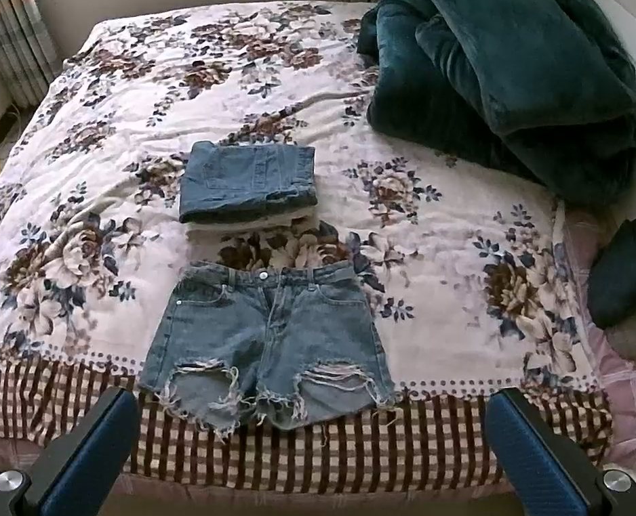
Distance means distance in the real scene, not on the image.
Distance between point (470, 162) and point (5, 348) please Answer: 49 inches
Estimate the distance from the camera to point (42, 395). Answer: 26 inches
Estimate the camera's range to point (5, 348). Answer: 28 inches
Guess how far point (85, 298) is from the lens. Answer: 31 inches
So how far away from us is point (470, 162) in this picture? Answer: 41 inches
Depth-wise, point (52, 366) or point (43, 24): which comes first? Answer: point (52, 366)
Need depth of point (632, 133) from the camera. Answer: 31 inches
